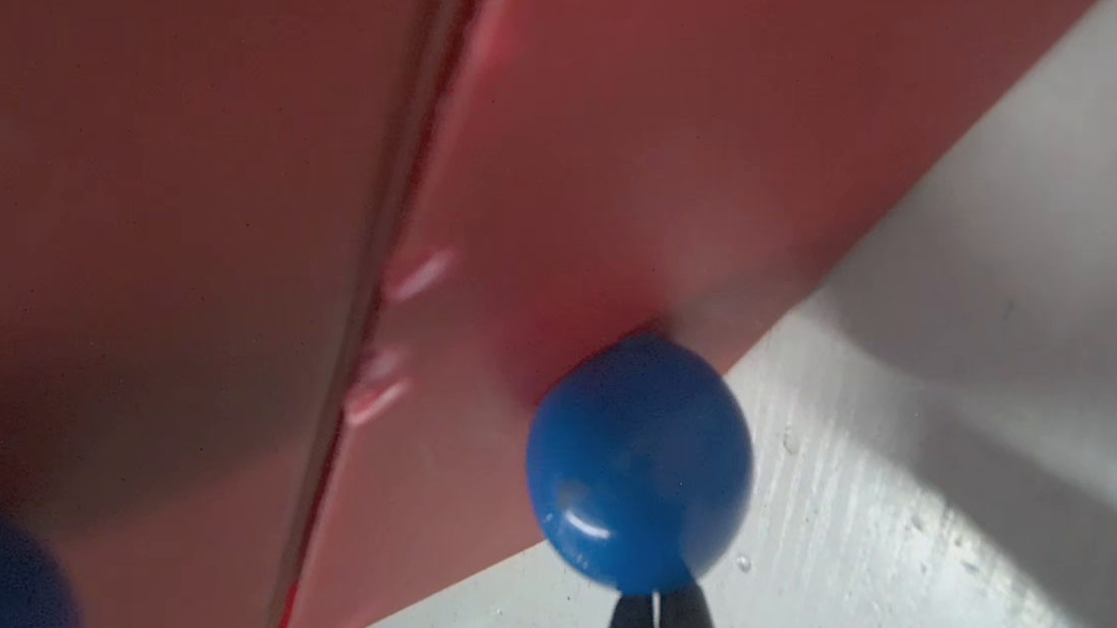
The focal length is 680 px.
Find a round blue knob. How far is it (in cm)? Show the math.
Location: (643, 473)
Edge pixels: (555, 549), (727, 387)
Apparent span = √((727 − 555)² + (549 − 387)²) = 236 px
Actual span ≈ 2.9 cm
Distance = focal length × actual span / apparent span = 680 × 2.9 / 236 = 8.4 cm
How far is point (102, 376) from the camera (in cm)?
5.1
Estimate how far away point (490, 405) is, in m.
0.089
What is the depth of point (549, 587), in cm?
19.0
